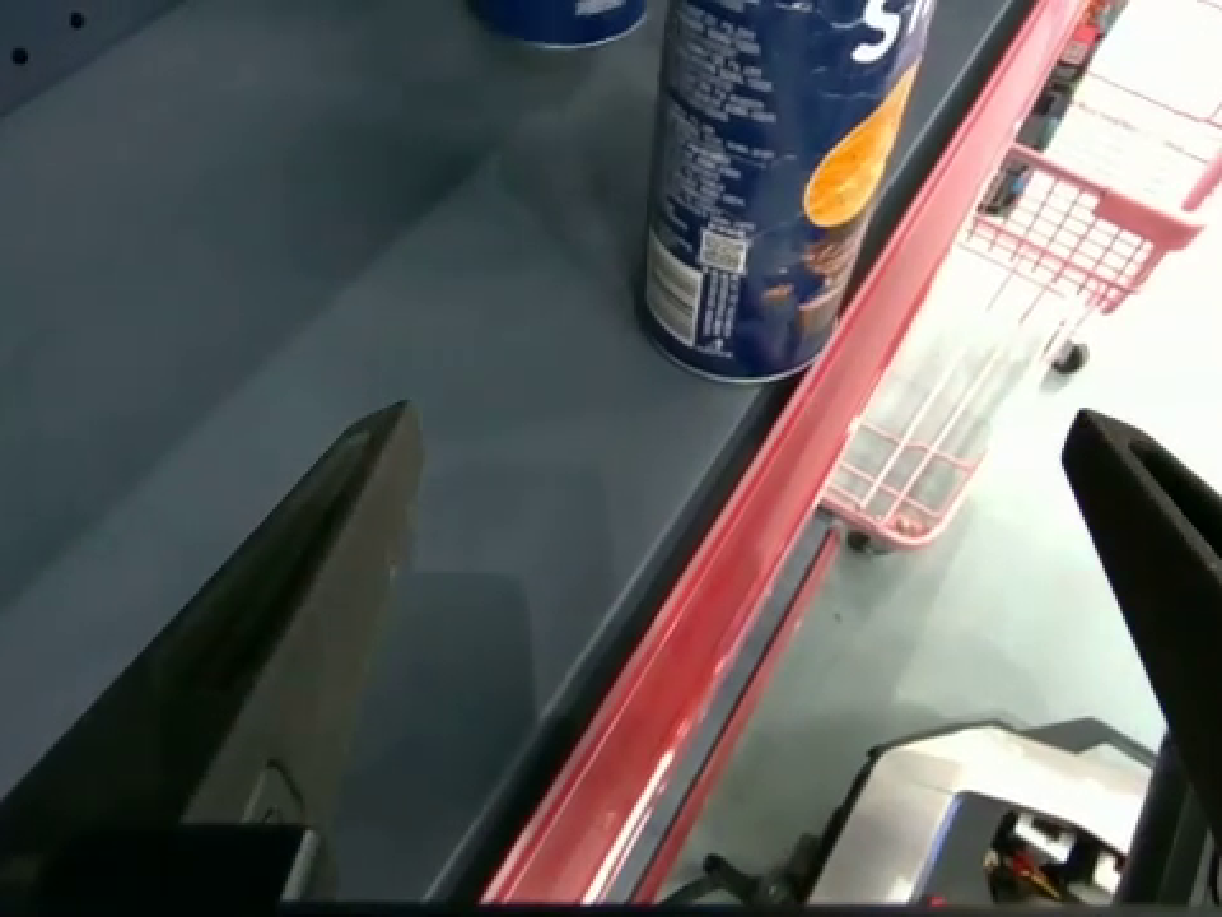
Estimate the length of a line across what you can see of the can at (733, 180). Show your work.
Physical size ~ 6.0 cm
Opposite edges: (652, 172), (877, 195)
Apparent size = sqrt((877 - 652)**2 + (195 - 172)**2) = 226 px
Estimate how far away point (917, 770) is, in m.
0.905
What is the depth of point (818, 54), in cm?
17.7
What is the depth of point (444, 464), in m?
0.243
